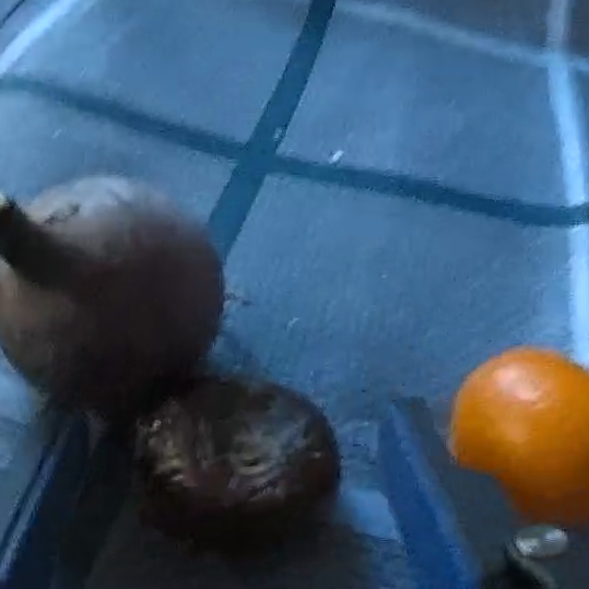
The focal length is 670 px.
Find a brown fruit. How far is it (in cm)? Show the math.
Pixel: (105, 290)
Opposite edges: (97, 177), (113, 416)
Size in pixels = √((113 - 97)² + (416 - 177)²) = 240 px
True size ≈ 4.7 cm
Distance = focal length · true size / size in pixels = 670 · 4.7 / 240 = 13.1 cm
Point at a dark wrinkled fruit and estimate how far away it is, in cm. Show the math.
Pixel: (238, 462)
Opposite edges: (137, 462), (339, 462)
Size in pixels = 339 - 137 = 202 px
True size ≈ 3.7 cm
Distance = focal length · true size / size in pixels = 670 · 3.7 / 202 = 12.3 cm
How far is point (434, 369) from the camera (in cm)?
15.2
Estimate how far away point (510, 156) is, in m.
0.207
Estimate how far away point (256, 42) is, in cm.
25.3
